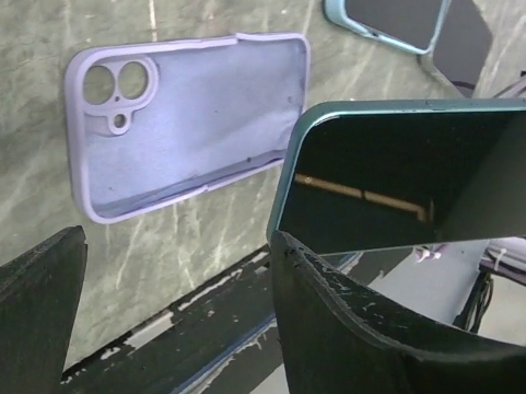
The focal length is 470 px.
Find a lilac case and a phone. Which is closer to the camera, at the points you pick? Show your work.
Lilac case: pixel (172, 142), depth ≈ 23.2 cm
Phone: pixel (410, 172), depth ≈ 17.5 cm
Depths: 17.5 < 23.2
Closer to the camera: phone
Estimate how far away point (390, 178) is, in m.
0.17
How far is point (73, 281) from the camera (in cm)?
13.6
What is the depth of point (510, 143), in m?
0.18
